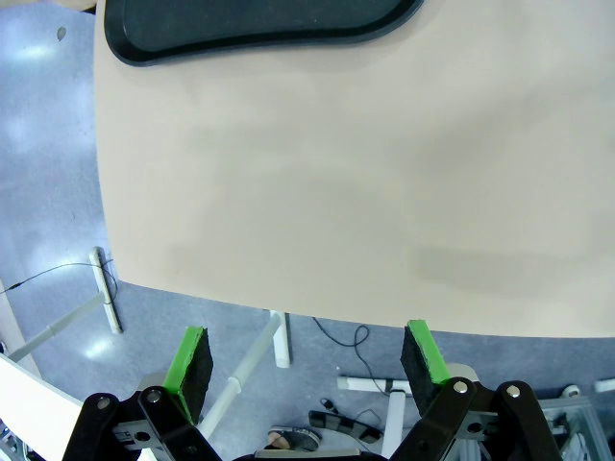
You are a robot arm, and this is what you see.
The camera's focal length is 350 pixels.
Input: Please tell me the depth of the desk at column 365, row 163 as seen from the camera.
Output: 23.0 centimeters or so.
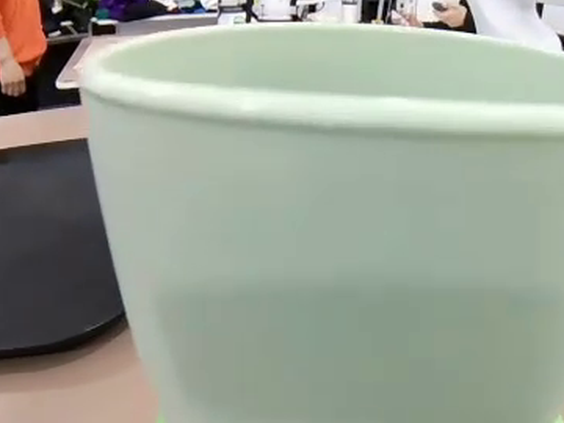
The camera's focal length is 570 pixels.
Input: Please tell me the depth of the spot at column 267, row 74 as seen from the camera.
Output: 12.0 centimeters or so.
